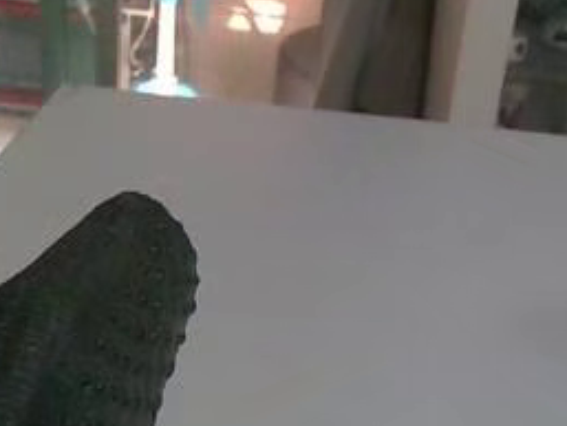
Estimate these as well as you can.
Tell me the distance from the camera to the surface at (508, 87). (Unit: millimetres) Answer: 1073
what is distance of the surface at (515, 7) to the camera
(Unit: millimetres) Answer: 1005
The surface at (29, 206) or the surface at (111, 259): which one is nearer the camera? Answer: surface at (111, 259)
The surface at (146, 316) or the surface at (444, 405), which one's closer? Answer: surface at (146, 316)
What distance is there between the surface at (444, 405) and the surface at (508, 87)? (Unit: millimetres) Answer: 818
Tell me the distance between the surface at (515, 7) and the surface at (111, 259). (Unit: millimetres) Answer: 991
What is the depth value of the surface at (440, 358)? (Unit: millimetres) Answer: 345
